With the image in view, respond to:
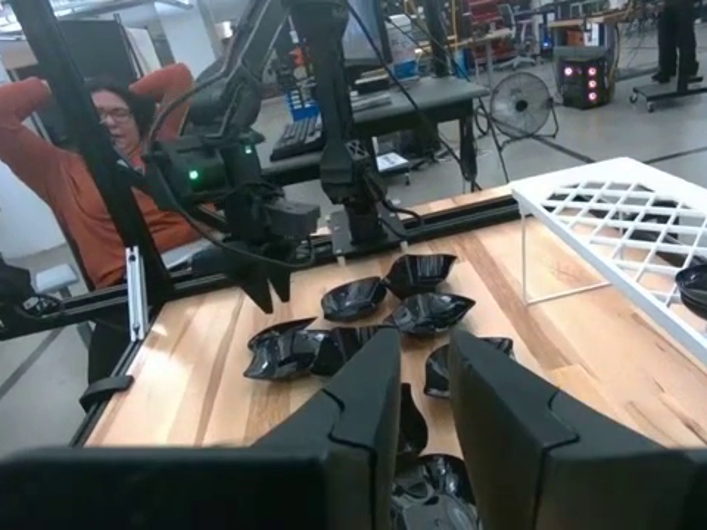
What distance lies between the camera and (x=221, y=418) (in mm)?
517

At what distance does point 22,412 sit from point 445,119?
2.13m

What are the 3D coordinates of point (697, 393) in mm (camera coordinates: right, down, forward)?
(297, 111, 395)

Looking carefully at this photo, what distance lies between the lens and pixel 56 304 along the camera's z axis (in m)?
0.87

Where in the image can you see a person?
(69, 180)

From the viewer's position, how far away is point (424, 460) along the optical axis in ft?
1.24

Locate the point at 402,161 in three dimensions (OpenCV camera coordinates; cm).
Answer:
(34.8, -72.5, 334.1)

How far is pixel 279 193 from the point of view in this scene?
1.873 feet

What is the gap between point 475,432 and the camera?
0.09 meters

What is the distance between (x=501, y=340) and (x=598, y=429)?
0.46 m

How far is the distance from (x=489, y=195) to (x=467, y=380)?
86.1 centimetres

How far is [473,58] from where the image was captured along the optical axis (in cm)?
460.6

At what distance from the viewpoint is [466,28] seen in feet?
14.70

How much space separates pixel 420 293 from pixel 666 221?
0.32m

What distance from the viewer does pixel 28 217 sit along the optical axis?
12.151 feet

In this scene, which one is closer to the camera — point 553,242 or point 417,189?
point 553,242

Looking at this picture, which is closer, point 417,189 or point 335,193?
point 335,193

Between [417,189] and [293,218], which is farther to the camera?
[417,189]
